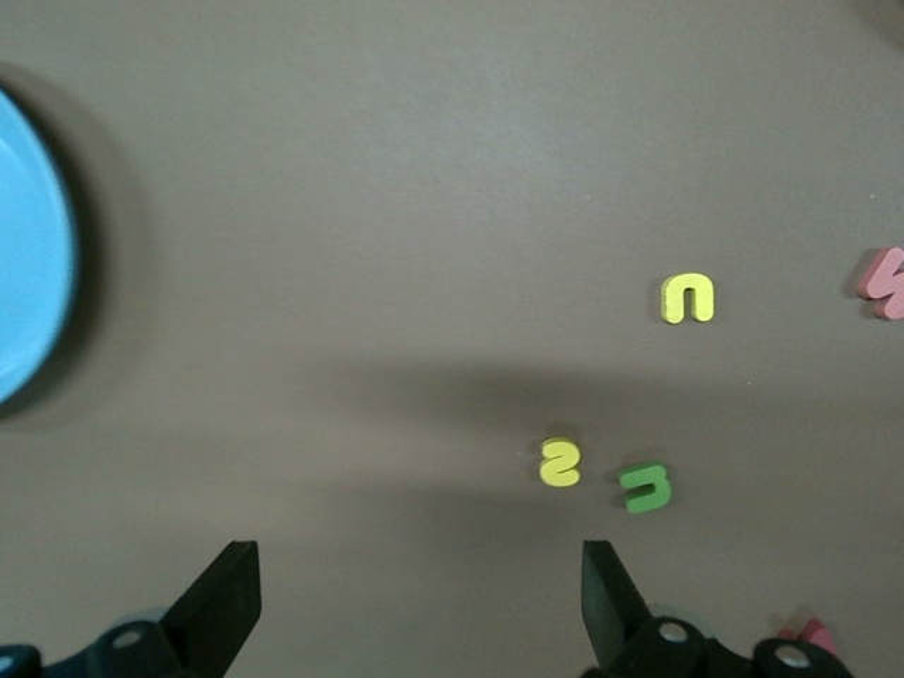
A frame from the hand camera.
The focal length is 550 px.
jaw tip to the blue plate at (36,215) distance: 26.9 centimeters.
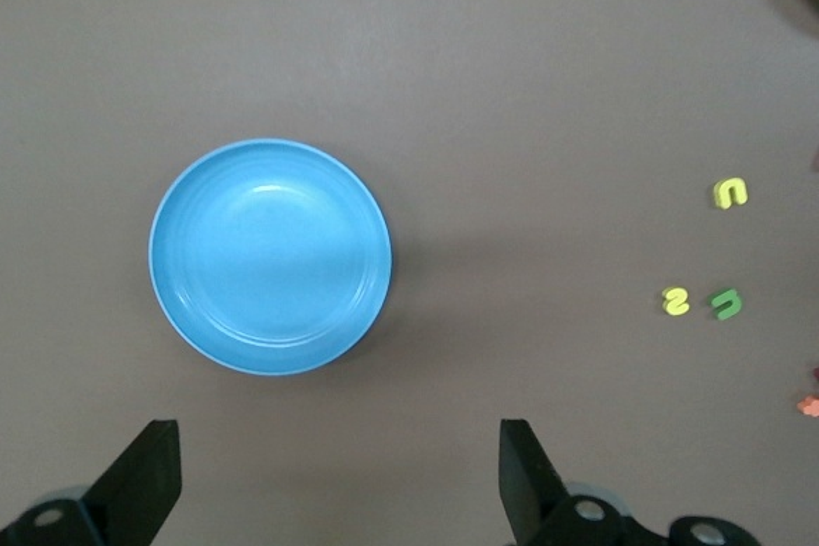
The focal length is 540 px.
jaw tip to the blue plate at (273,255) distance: 30.9 centimeters.
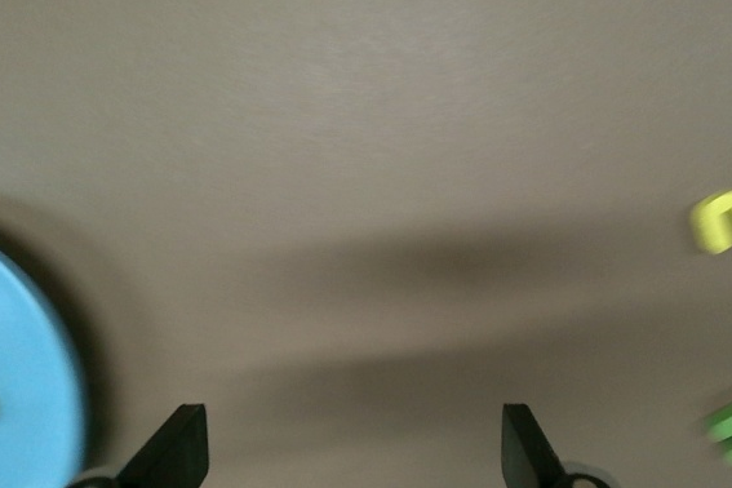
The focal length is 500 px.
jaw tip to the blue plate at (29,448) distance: 19.4 centimeters.
